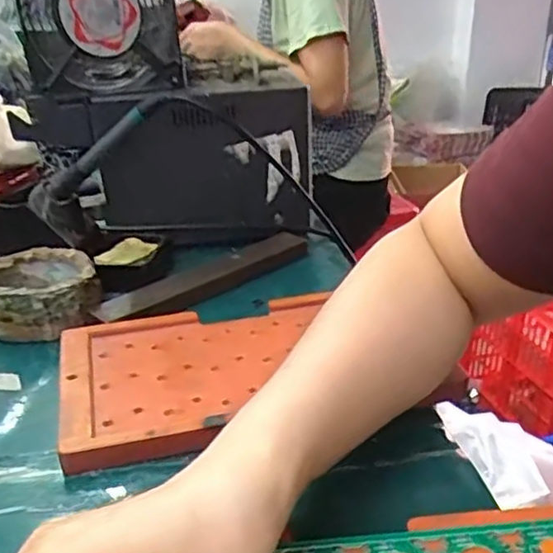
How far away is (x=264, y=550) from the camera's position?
0.22 meters

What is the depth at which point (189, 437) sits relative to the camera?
1.148ft

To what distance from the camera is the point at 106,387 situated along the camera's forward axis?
1.311ft

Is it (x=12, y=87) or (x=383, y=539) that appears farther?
(x=12, y=87)

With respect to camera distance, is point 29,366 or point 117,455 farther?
point 29,366

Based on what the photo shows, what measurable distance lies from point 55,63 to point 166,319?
0.743 feet

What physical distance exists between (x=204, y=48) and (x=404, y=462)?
1140mm

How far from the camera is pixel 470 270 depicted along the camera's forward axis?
35.5cm

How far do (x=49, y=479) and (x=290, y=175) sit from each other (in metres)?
0.36

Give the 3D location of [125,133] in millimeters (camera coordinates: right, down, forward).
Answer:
(-116, -107, 529)

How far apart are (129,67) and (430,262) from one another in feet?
1.06

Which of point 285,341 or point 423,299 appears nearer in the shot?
point 423,299

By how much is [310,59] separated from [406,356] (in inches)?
38.70

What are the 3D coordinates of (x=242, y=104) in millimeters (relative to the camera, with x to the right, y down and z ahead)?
(-28, -141, 575)

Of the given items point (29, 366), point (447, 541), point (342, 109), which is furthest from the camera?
point (342, 109)

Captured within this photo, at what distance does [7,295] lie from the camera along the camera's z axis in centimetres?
45.6

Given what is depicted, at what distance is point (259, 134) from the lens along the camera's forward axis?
59.0cm

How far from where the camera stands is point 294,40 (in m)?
1.26

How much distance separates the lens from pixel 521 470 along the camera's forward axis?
0.74 metres

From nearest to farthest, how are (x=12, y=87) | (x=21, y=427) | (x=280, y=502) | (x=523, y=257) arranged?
(x=280, y=502)
(x=523, y=257)
(x=21, y=427)
(x=12, y=87)

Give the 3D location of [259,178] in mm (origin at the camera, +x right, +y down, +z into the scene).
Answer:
(-14, -85, 606)

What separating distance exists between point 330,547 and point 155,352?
0.685ft

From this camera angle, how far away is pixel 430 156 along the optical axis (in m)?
2.63
